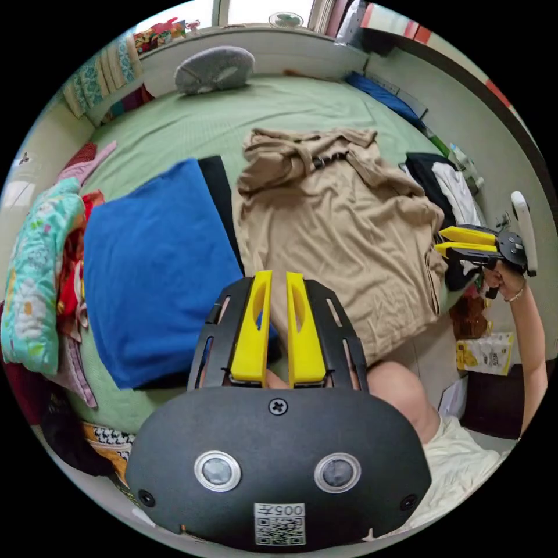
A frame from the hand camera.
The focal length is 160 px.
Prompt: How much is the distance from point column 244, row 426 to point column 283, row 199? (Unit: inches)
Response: approximately 12.8 inches

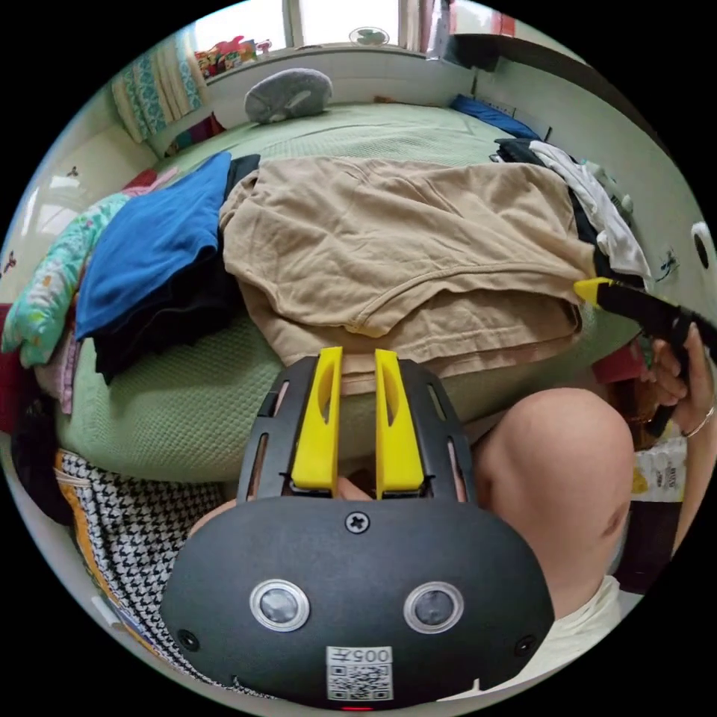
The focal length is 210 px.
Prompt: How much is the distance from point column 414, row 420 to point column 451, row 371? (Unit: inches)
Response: approximately 4.4 inches

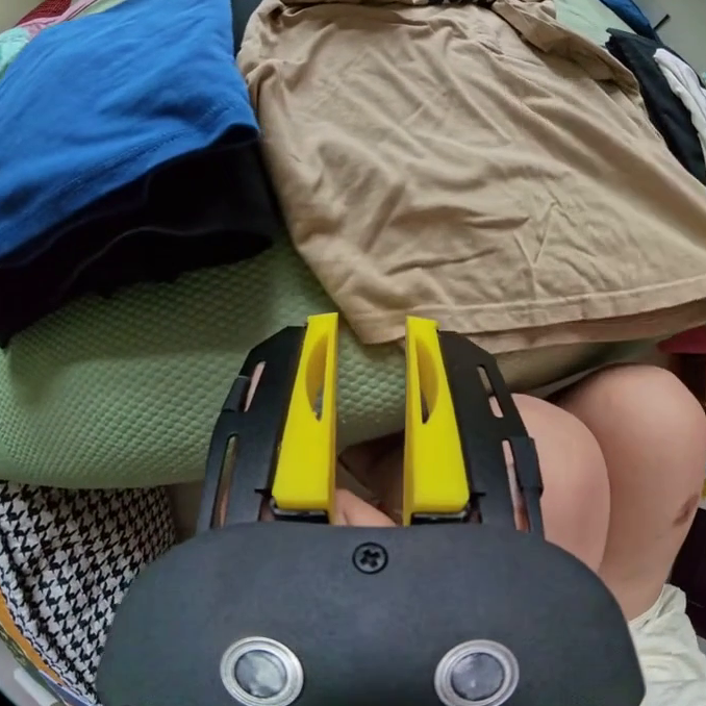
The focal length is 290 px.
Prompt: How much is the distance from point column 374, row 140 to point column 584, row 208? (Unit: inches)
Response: approximately 7.5 inches

